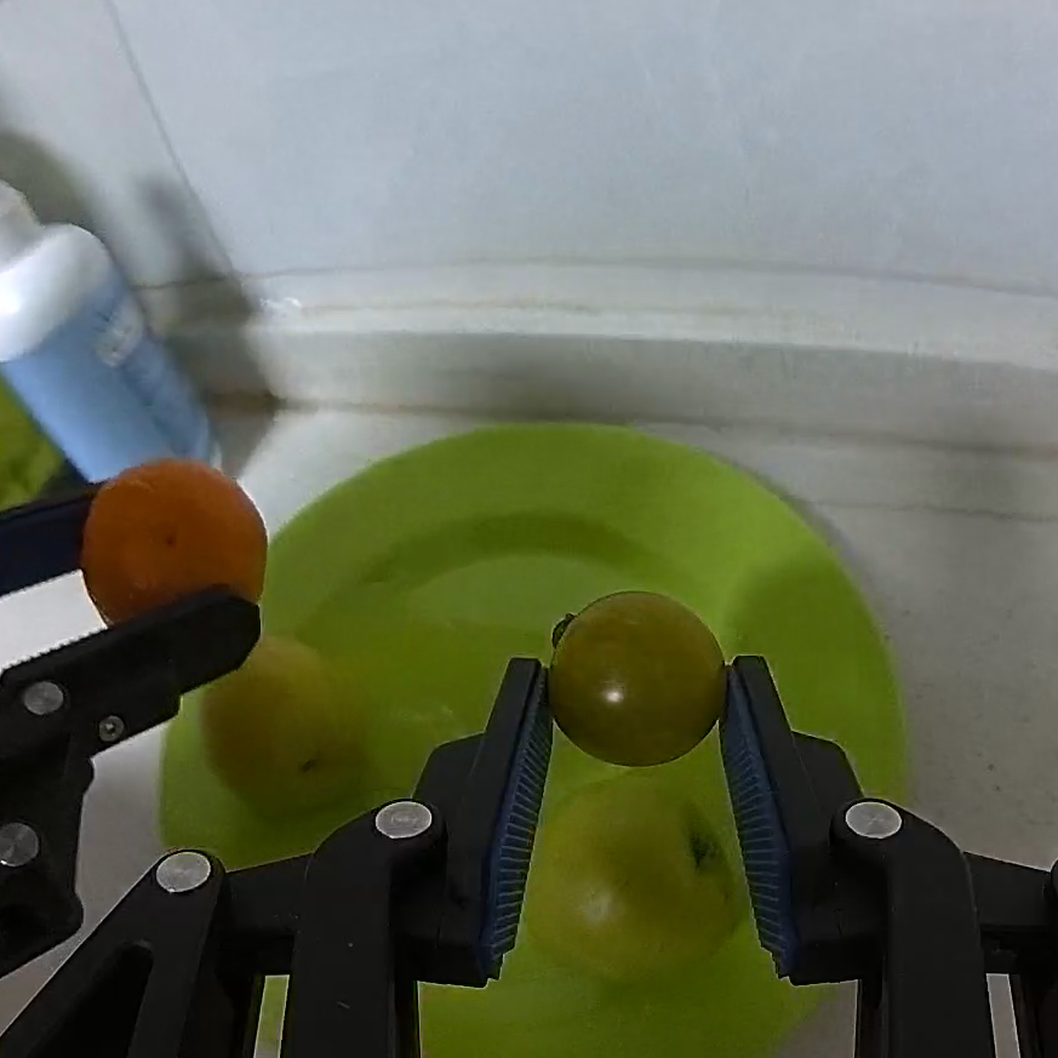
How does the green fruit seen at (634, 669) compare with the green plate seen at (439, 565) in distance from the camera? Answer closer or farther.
closer

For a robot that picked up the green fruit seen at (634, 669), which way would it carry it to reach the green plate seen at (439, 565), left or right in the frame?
left

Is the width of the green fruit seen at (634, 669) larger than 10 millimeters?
yep

